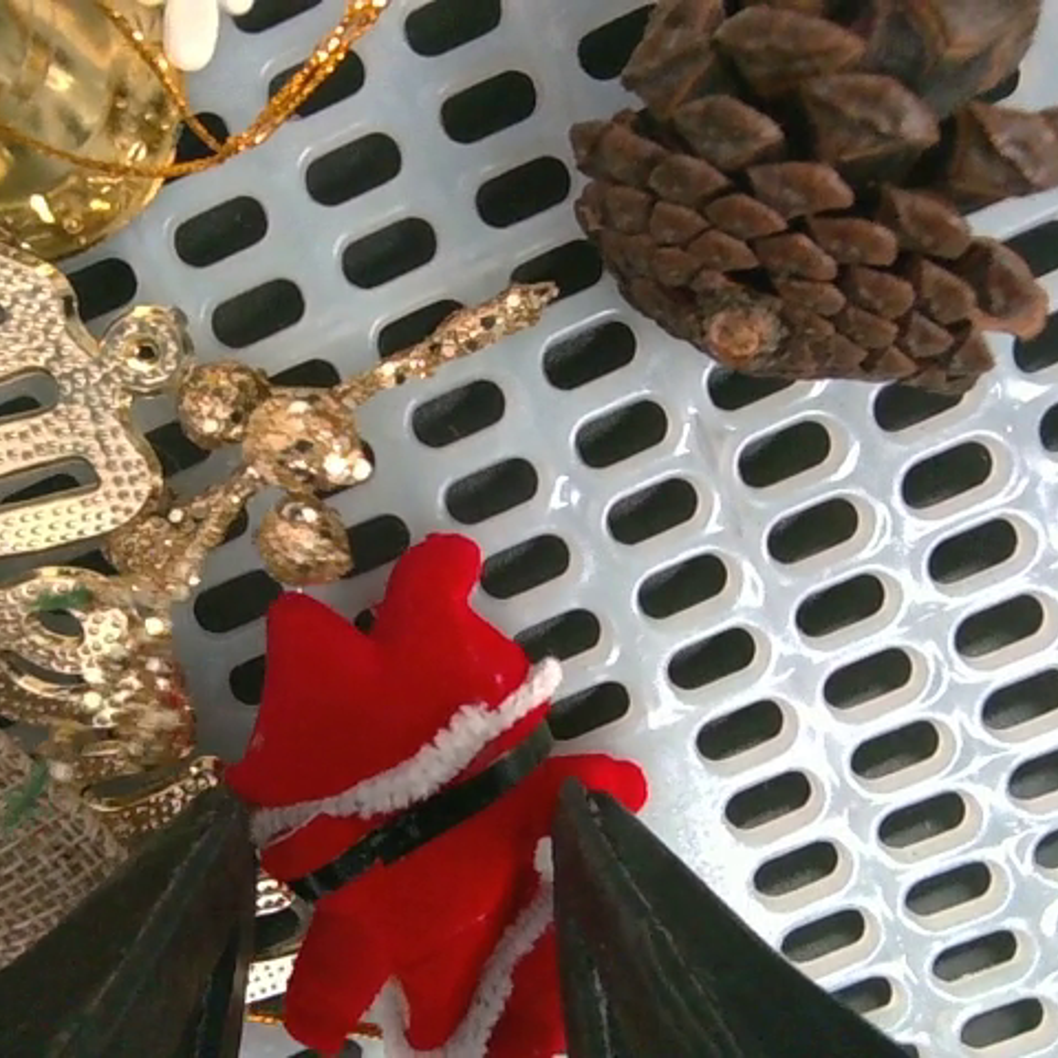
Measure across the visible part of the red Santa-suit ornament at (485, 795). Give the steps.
True size ≈ 4.3 cm
Opposite edges: (236, 795), (646, 795)
Size in pixels = 646 − 236 = 410 px
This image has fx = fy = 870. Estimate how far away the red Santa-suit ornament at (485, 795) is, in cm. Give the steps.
Depth = focal length × true size ÷ size in pixels = 870 × 4.3 ÷ 410 = 9.1 cm
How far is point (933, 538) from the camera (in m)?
0.097
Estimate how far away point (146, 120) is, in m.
0.088
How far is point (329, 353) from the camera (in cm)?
9.6
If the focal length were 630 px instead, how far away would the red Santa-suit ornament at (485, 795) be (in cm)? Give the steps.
Depth = focal length × true size ÷ size in pixels = 630 × 4.3 ÷ 410 = 6.6 cm
